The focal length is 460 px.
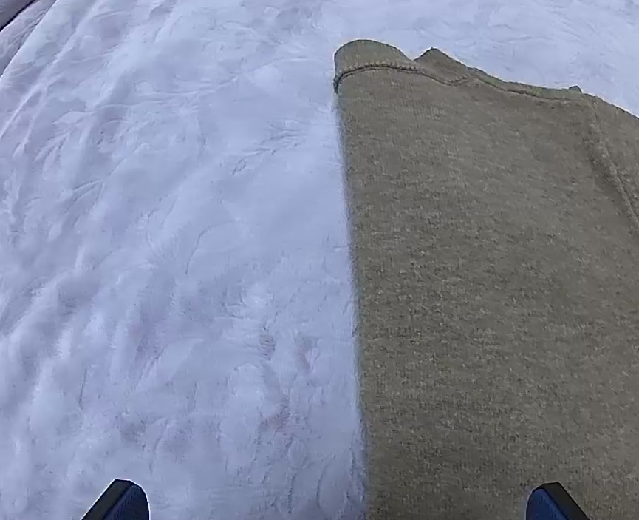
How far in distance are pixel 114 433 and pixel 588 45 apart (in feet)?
1.36

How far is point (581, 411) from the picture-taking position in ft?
0.54

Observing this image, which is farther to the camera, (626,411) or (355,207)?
(355,207)

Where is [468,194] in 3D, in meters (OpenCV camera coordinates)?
(0.069, -0.033, 0.205)

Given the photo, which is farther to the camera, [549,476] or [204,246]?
[204,246]

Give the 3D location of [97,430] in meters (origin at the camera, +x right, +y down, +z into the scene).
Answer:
(-0.127, 0.091, 0.223)

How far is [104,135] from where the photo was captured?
0.29 meters

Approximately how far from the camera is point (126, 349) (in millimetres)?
238

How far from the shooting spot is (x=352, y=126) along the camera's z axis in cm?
23.8

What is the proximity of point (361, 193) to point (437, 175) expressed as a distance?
0.125 feet

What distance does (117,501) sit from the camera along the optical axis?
8.8 cm

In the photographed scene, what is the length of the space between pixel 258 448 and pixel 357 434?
0.166 feet

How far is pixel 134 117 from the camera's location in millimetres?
290

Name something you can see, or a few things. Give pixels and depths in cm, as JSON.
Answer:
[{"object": "olive-brown knitted garment", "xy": [530, 308], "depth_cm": 18.3}, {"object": "lilac bedspread", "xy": [94, 262], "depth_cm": 25.9}]

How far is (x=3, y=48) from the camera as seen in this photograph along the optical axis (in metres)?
0.34

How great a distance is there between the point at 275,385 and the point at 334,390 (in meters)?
0.03

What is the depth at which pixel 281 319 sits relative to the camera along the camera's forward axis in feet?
0.77
